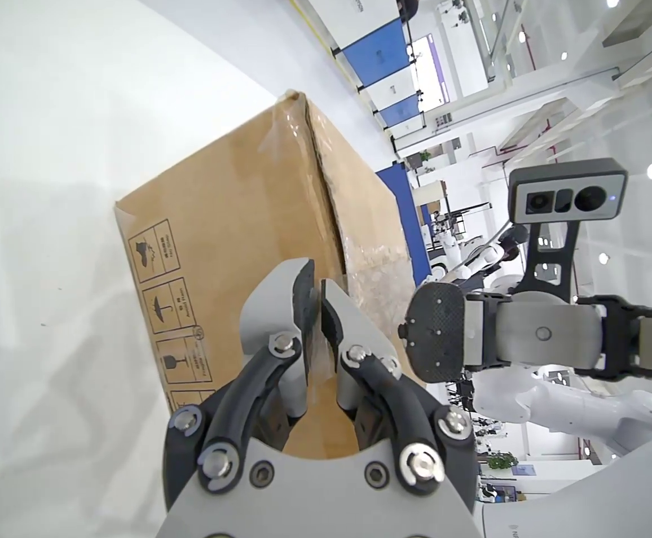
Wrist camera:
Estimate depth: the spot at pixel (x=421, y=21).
Close to 5192 mm.
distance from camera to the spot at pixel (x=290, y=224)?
About 142 mm from the camera.
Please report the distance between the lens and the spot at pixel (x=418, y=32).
Roughly 5285 mm.
